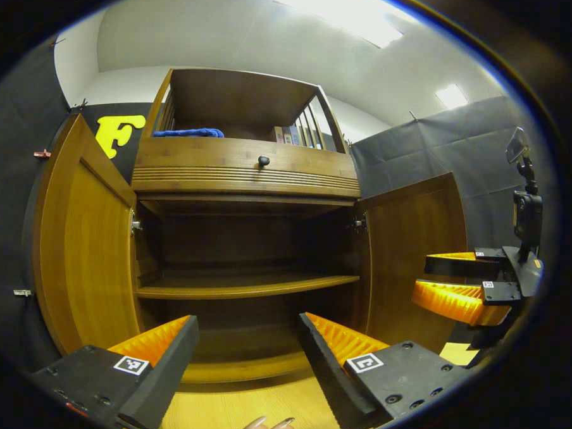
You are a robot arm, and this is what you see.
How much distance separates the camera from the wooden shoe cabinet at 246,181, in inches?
17

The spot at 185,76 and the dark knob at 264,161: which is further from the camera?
spot at 185,76

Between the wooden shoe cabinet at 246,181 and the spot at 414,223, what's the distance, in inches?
15

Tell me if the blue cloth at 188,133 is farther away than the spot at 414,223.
Yes

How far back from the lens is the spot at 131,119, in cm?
70

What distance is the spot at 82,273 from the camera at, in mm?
110

